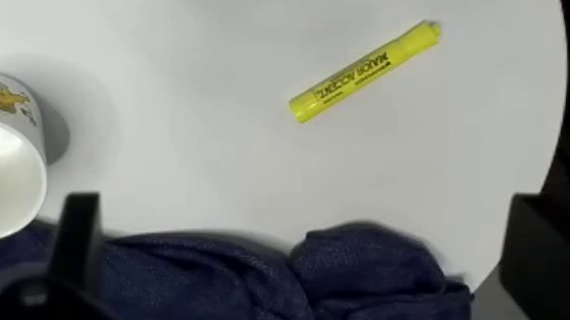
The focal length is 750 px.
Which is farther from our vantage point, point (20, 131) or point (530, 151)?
point (530, 151)

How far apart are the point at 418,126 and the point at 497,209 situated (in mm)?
121

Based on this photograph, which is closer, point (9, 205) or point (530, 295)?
point (530, 295)

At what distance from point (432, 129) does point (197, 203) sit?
19.7 centimetres

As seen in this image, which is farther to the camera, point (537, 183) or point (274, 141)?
point (537, 183)

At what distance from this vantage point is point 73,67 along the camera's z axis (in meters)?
0.52

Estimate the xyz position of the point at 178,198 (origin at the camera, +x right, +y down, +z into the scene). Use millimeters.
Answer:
(-86, 31, 604)

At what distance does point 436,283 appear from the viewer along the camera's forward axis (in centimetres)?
69.3

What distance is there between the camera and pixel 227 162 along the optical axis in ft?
1.96

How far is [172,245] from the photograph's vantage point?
607 millimetres

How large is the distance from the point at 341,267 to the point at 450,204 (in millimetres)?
109

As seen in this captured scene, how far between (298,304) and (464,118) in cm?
19.9

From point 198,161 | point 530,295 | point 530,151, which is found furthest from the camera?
point 530,151

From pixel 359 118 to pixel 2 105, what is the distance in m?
0.28

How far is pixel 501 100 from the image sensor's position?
24.54 inches

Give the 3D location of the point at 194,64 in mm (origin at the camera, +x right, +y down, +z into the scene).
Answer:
(-67, -70, 546)

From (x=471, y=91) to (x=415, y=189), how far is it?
9.5 cm

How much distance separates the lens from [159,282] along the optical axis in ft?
1.93

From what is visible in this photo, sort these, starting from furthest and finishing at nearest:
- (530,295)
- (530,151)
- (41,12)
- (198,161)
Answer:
(530,151) → (198,161) → (41,12) → (530,295)

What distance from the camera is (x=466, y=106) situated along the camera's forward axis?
0.62 m

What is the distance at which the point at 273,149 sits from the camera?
600 millimetres

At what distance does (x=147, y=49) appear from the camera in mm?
530

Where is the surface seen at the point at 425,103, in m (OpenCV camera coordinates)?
(0.107, -0.045, 0.609)
